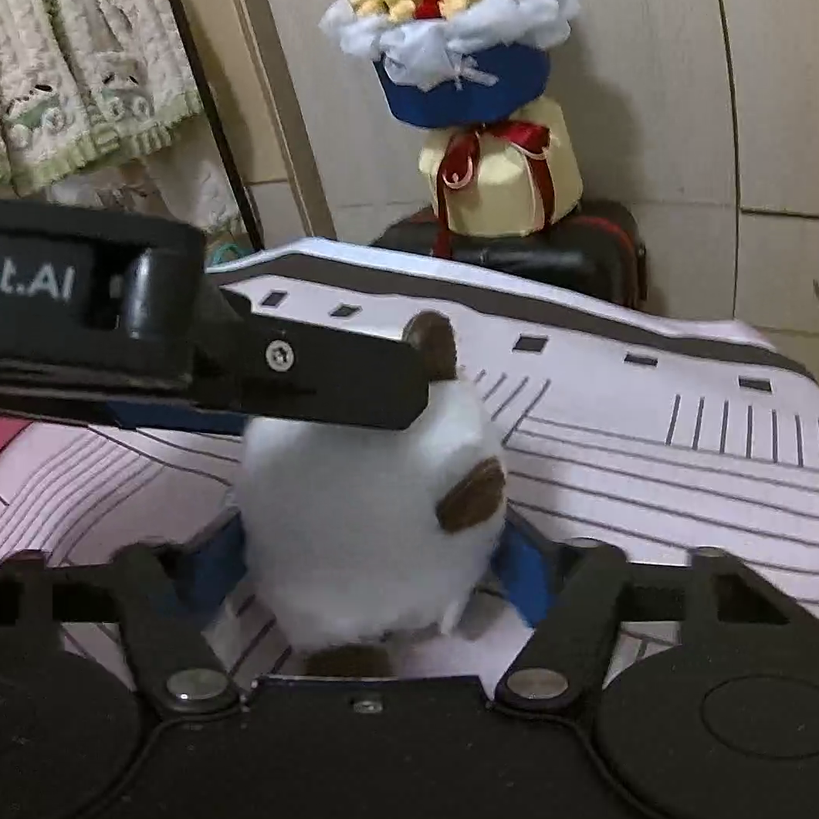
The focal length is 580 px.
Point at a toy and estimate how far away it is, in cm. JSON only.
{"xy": [373, 518], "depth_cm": 11.5}
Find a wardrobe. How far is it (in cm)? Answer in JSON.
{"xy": [798, 86], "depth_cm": 49.7}
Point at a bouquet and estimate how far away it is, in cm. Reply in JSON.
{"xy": [451, 32], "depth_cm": 47.6}
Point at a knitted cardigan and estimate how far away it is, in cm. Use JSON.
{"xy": [57, 47], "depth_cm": 83.7}
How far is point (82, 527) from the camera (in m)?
0.207
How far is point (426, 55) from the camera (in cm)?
49.3
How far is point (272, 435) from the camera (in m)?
0.119
